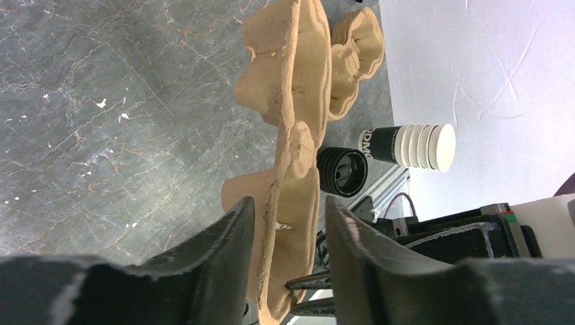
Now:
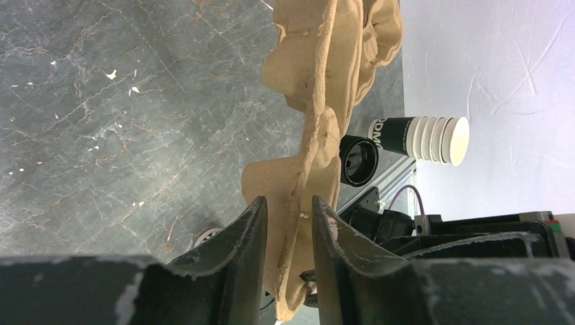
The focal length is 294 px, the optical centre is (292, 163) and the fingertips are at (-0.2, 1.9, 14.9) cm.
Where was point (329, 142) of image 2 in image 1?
[304, 154]
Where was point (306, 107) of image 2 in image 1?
[278, 122]
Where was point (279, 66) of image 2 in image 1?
[250, 86]
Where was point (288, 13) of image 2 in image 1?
[256, 36]
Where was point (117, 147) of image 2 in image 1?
[109, 171]
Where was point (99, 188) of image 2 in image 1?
[92, 212]
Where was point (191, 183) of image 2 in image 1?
[183, 202]
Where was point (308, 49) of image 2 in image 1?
[276, 68]
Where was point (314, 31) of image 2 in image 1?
[280, 51]
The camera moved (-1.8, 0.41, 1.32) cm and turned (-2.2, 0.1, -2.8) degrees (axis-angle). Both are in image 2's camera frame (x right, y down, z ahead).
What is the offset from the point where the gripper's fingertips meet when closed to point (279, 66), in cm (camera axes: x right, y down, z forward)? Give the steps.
Same point in image 1: (250, 86)
Lens distortion: small
Without the rotation = (250, 86) rotated by (2.2, -0.1, 2.8) degrees = (253, 72)
Shift in x = 253 - 279 = -26 px
Pixels from centre = 253 - 292 = -39 px
Depth = (focal length * move right - pixels from centre * move ahead) / shift = (294 * (-1.8) - (-39) * 1.32) / (-26) = (-529.2 - (-51.48)) / (-26) = -477.72 / (-26) = 18.4 cm
Right of the camera = (x - centre x) * depth / focal length = (279 - 292) * 18.4 / 294 = -0.8 cm
Down from the camera = (y - centre y) * depth / focal length = (66 - 163) * 18.4 / 294 = -6.1 cm
Offset = (right, down, depth) - fingertips = (-0.8, -6.1, 18.4) - (-0.2, 1.9, 14.9) = (-0.6, -8.0, 3.5) cm
Between the fingers? no
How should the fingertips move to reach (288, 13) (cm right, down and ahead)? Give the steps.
Same point in image 1: (256, 36)
Lens distortion: small
Without the rotation = (256, 36) rotated by (2.2, -0.1, 2.8) degrees = (261, 21)
Shift in x = 261 - 288 = -27 px
Pixels from centre = 261 - 292 = -31 px
Depth = (focal length * move right - pixels from centre * move ahead) / shift = (294 * (-1.8) - (-31) * 1.32) / (-27) = (-529.2 - (-40.92)) / (-27) = -488.28 / (-27) = 18.1 cm
Right of the camera = (x - centre x) * depth / focal length = (288 - 292) * 18.1 / 294 = -0.2 cm
Down from the camera = (y - centre y) * depth / focal length = (13 - 163) * 18.1 / 294 = -9.2 cm
Offset = (right, down, depth) - fingertips = (-0.2, -9.2, 18.1) - (-0.2, 1.9, 14.9) = (0.0, -11.1, 3.2) cm
Between the fingers? no
